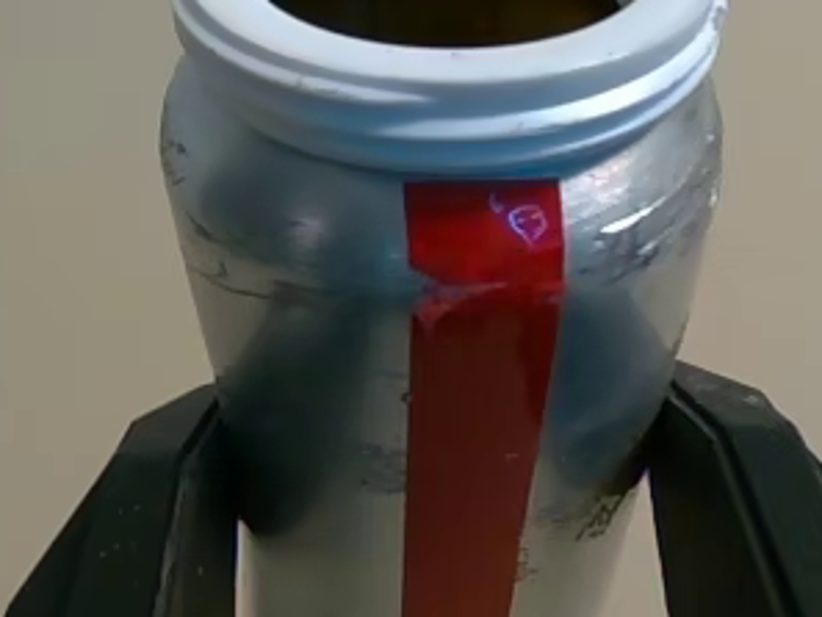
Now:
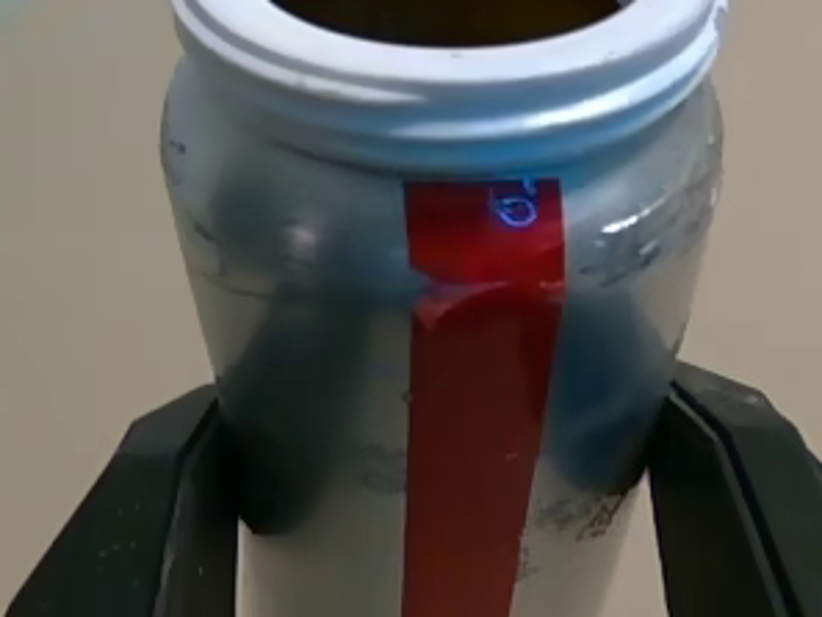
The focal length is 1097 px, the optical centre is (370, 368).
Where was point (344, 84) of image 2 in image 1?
moved
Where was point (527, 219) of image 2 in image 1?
moved
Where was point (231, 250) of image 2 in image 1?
on the gripper
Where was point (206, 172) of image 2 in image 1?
on the gripper
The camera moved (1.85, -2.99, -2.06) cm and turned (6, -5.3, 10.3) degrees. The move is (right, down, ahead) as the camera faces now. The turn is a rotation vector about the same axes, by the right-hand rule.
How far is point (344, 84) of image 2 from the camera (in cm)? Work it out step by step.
Match in image 1: it moved, so can't triangulate
Depth ≈ 7.4 cm
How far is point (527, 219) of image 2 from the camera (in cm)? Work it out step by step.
Match in image 1: it moved, so can't triangulate
Depth ≈ 7.9 cm
